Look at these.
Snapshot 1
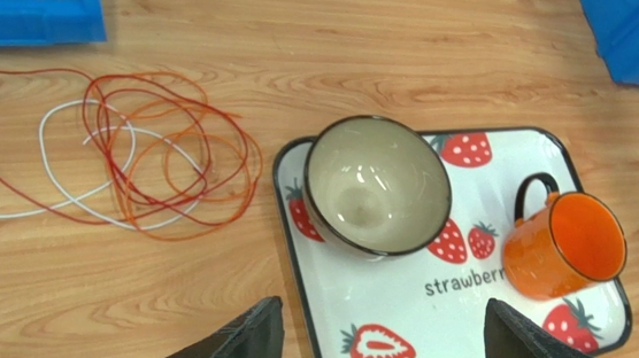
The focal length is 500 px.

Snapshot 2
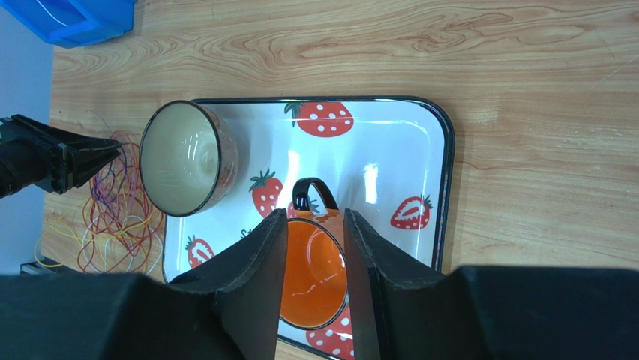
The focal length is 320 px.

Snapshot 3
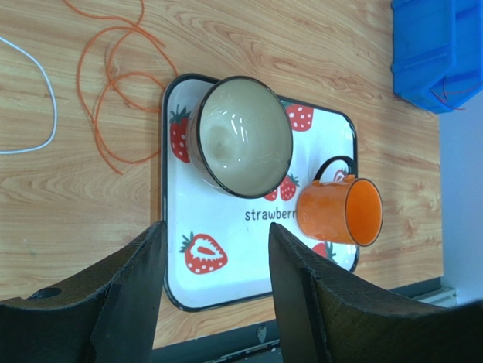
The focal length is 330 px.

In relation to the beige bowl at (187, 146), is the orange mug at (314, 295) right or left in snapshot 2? right
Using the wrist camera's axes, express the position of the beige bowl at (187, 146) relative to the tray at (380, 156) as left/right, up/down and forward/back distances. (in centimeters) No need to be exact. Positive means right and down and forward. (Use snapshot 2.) [-23, -2, 9]
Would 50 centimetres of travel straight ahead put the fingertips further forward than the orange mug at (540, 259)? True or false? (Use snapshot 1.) true
